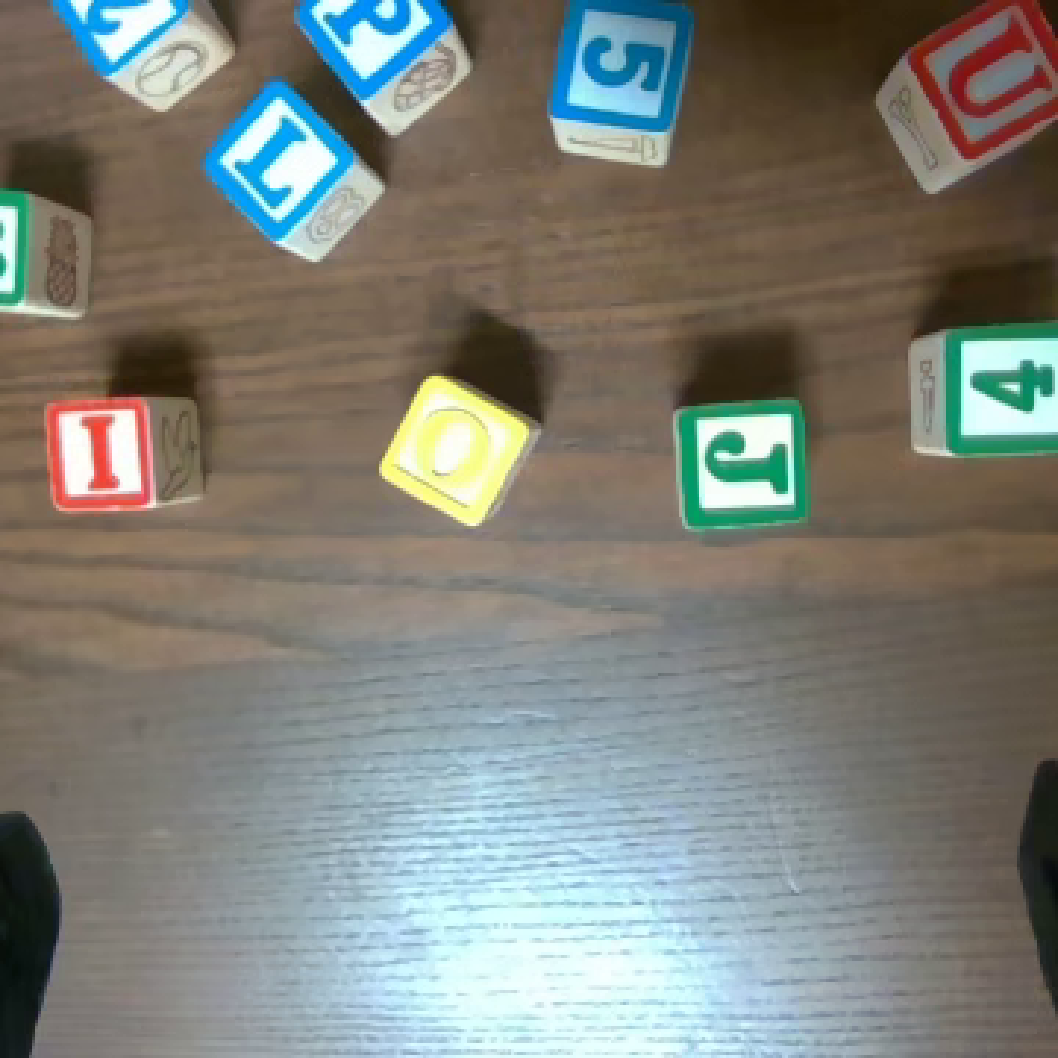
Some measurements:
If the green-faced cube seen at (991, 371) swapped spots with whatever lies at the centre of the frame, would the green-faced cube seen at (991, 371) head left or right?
Left

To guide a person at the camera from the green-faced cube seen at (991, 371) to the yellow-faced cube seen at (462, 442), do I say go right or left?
Left

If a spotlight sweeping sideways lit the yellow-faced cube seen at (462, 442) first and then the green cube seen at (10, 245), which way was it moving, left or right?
Left

